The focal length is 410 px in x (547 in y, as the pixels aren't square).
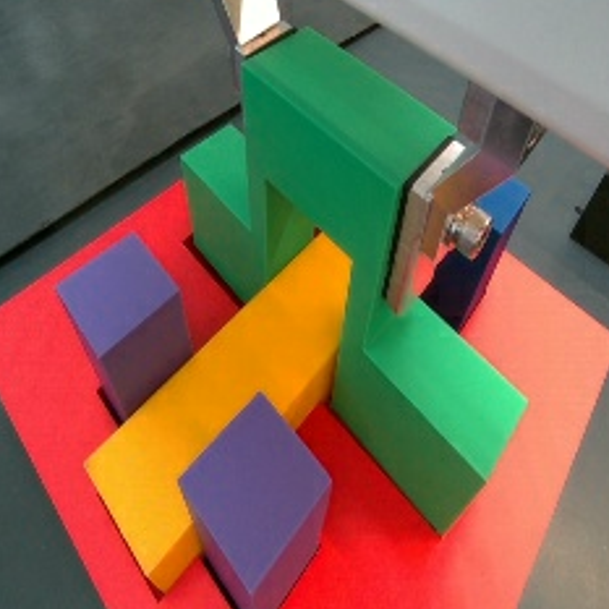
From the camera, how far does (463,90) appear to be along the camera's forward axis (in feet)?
1.400

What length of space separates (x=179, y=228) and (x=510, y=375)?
0.599 ft

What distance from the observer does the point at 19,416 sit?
172 mm

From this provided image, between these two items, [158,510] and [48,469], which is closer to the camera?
[158,510]

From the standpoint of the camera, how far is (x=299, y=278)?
0.596ft

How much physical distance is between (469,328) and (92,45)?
30.3 centimetres

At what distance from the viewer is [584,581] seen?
0.204m

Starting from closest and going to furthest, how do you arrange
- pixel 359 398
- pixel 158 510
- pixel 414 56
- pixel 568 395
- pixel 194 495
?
pixel 194 495, pixel 158 510, pixel 359 398, pixel 568 395, pixel 414 56

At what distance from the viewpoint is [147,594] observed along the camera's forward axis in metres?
0.143

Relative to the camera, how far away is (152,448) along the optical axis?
0.142m

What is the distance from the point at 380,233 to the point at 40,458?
0.492 feet

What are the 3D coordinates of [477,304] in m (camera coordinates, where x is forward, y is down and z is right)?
(0.208, 0.000, 0.088)

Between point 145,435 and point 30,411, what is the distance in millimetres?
67

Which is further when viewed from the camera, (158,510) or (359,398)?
(359,398)

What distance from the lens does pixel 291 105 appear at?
0.393 feet

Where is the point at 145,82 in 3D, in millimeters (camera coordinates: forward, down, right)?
(326, -134, -128)

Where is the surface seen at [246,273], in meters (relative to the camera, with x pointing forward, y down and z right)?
(0.192, -0.011, -0.027)

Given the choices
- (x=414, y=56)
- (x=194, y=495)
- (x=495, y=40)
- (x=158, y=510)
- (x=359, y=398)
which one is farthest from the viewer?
(x=414, y=56)

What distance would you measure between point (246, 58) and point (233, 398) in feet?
0.292

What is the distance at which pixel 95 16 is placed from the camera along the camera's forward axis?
303mm

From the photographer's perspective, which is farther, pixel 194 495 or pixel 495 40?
pixel 194 495

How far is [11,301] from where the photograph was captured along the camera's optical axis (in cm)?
19.9

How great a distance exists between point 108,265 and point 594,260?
0.342m
